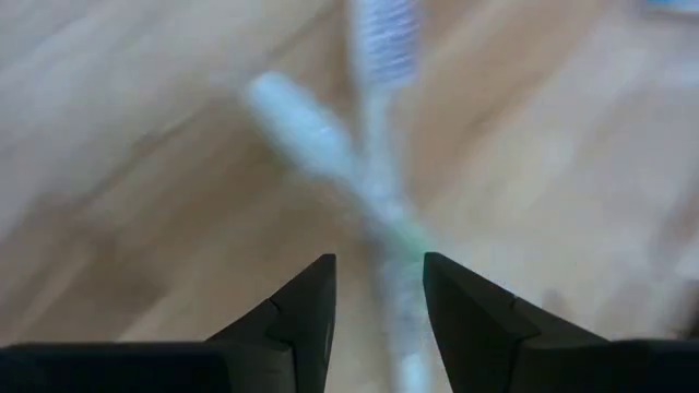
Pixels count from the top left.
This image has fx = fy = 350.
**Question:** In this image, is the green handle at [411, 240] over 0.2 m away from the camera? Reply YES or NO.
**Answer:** NO

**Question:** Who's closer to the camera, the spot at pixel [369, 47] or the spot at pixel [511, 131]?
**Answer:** Between the spot at pixel [369, 47] and the spot at pixel [511, 131], the one more in the foreground is the spot at pixel [369, 47].

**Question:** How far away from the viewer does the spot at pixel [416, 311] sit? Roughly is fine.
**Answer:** From the lens, the spot at pixel [416, 311] is about 0.14 m away.

